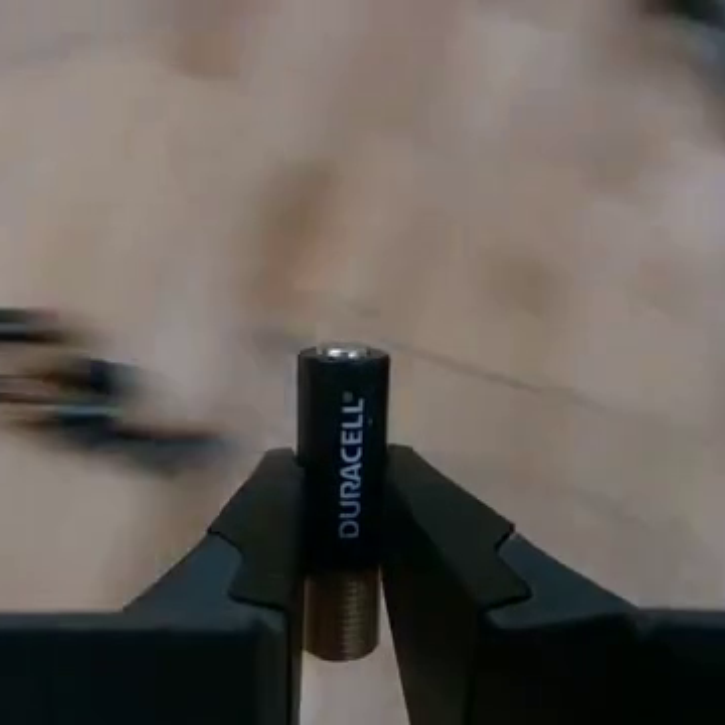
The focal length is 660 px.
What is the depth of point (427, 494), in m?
0.086
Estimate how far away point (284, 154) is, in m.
0.350
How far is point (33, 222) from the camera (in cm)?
29.4
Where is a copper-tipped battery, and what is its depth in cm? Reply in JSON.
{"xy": [345, 371], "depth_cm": 8.8}
